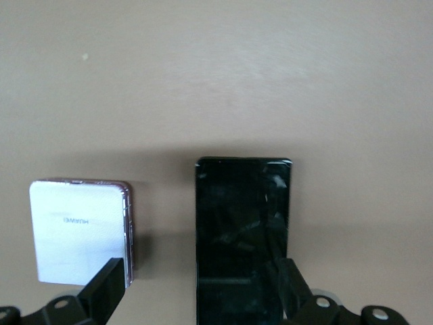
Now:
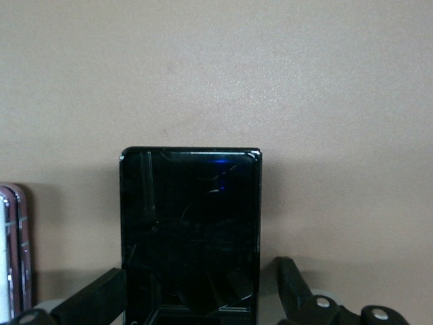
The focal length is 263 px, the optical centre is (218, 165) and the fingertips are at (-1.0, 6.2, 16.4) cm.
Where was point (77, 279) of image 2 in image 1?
[161, 243]
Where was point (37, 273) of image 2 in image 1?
[136, 240]
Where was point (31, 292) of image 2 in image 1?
[133, 253]
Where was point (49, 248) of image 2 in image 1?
[143, 224]
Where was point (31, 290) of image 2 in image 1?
[133, 251]
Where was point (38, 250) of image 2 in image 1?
[136, 225]
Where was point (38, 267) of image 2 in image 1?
[136, 236]
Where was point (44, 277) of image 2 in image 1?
[140, 242]
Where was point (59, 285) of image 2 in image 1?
[148, 247]
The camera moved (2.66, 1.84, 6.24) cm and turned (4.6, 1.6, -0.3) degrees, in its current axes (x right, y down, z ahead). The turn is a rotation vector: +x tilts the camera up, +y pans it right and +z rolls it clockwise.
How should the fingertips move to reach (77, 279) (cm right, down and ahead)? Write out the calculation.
Match in image 1: (161, 243)
Lens distortion: small
Without the rotation = (161, 243) rotated by (-4.6, -1.6, 0.3) degrees = (151, 267)
Parallax in x = 151 - 77 = 74 px
Pixels from centre = 151 - 218 = -67 px
Depth = (focal length * move right - pixels from centre * move ahead) / parallax = (263 * 2.66 - (-67) * 6.24) / 74 = (699.58 - (-418.08)) / 74 = 1117.66 / 74 = 15.1 cm
Right of the camera = (x - centre x) * depth / focal length = (77 - 218) * 15.1 / 263 = -8.1 cm
Down from the camera = (y - centre y) * depth / focal length = (279 - 165) * 15.1 / 263 = 6.5 cm
Offset = (right, down, depth) - fingertips = (-8.1, 6.5, 15.1) - (-1.0, 6.2, 16.4) = (-7.1, 0.3, -1.3) cm
Between the fingers? no
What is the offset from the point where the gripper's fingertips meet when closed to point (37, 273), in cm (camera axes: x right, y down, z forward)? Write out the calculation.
Match in image 1: (136, 240)
Lens distortion: small
Without the rotation = (136, 240) rotated by (-4.6, -1.6, 0.3) degrees = (125, 264)
Parallax in x = 125 - 37 = 88 px
Pixels from centre = 125 - 218 = -93 px
Depth = (focal length * move right - pixels from centre * move ahead) / parallax = (263 * 2.66 - (-93) * 6.24) / 88 = (699.58 - (-580.32)) / 88 = 1279.9 / 88 = 14.5 cm
Right of the camera = (x - centre x) * depth / focal length = (37 - 218) * 14.5 / 263 = -10.0 cm
Down from the camera = (y - centre y) * depth / focal length = (273 - 165) * 14.5 / 263 = 6.0 cm
Offset = (right, down, depth) - fingertips = (-10.0, 6.0, 14.5) - (-1.0, 6.2, 16.4) = (-9.0, -0.2, -1.9) cm
Between the fingers? no
